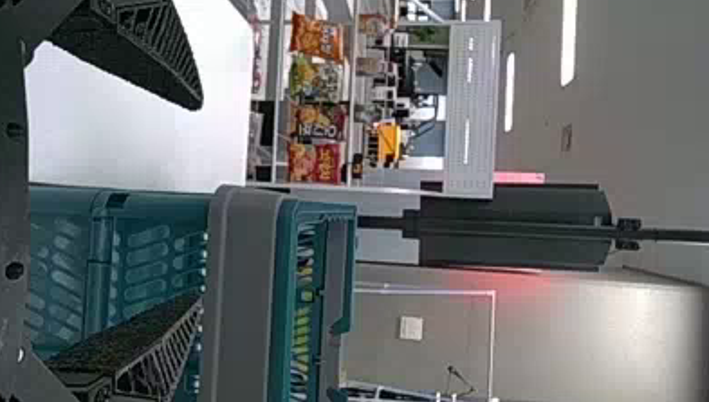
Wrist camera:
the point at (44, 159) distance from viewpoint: 0.37 m
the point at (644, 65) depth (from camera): 2.74 m
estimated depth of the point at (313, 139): 1.58 m
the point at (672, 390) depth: 2.02 m
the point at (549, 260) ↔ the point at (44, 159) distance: 1.59 m
